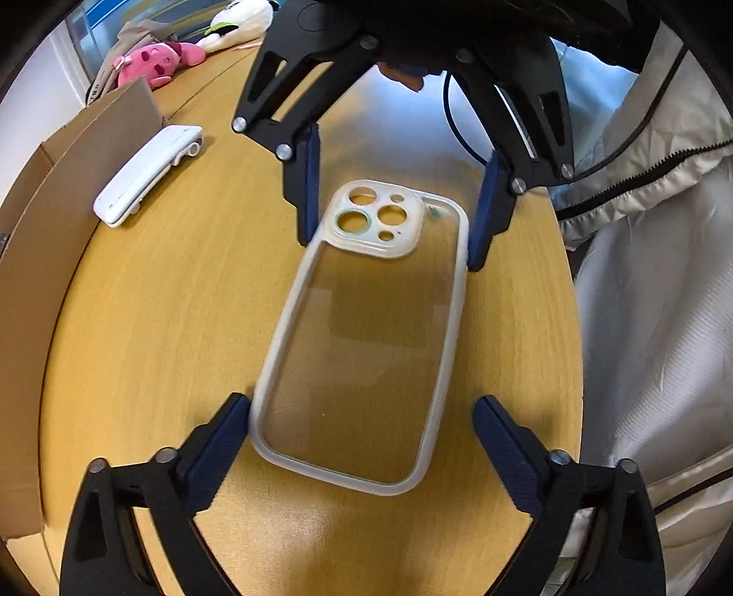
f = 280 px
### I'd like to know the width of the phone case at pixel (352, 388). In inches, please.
Maybe 3.3 inches.

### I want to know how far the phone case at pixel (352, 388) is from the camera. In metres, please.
About 0.123 metres.

